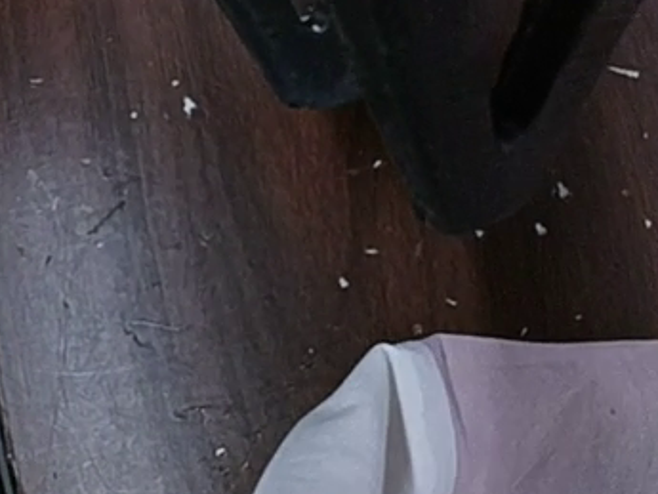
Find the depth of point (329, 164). The camera is 15.4 centimetres from point (329, 164).
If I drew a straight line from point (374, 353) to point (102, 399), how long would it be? 6.3 centimetres or so.
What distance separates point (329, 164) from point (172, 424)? About 7.1 centimetres apart.
